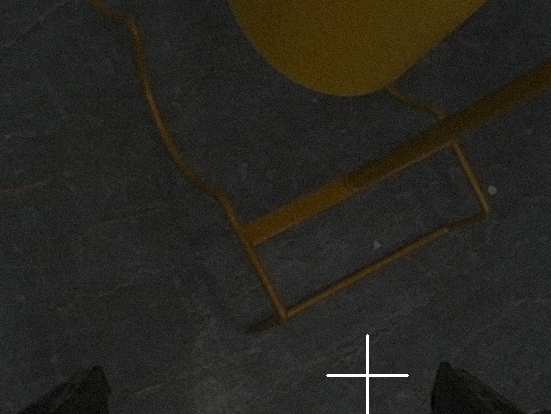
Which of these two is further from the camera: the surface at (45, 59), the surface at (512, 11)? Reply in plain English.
Farther: the surface at (512, 11)
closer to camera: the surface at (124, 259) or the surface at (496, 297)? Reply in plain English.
I'd say the surface at (124, 259).
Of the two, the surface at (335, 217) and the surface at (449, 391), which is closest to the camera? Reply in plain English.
The nearer one is the surface at (449, 391).
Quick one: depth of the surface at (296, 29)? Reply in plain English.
0.248 m, roughly.
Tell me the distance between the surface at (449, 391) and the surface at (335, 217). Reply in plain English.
About 0.337 m apart.
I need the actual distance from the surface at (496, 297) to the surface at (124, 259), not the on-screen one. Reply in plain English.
Just about 0.244 m.
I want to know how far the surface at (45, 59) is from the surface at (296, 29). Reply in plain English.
Straight line: 0.226 m.
